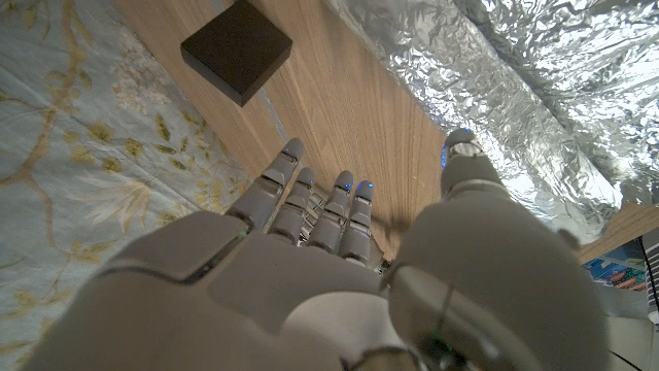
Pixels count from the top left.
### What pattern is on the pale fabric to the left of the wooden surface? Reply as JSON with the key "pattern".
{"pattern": "floral, with branches and leaves"}

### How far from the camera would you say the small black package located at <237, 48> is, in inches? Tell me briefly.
Close to 9.0 inches.

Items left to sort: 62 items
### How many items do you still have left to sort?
There are 62 items left to sort.

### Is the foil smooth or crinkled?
Crinkled

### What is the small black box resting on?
The small black box is resting on the wooden surface.

